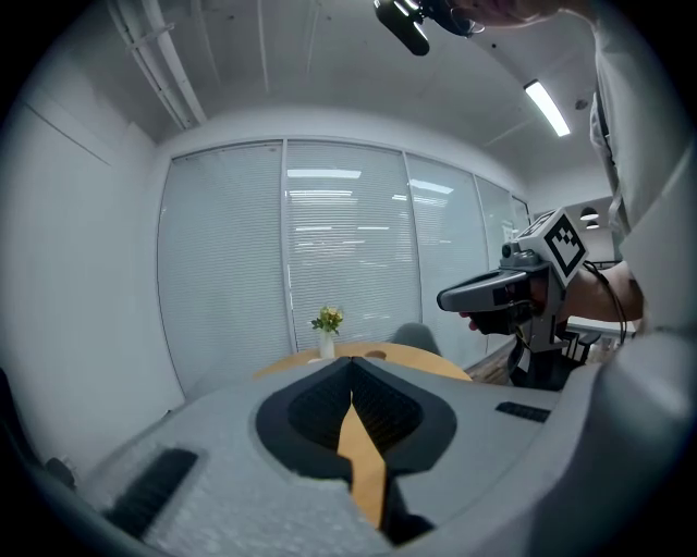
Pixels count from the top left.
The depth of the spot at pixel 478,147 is 1.7 m.
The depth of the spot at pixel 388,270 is 1.3 m.
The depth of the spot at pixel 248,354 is 1.0 m.
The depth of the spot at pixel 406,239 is 1.3 m.
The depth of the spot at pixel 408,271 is 1.3 m.
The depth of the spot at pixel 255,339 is 1.1 m.
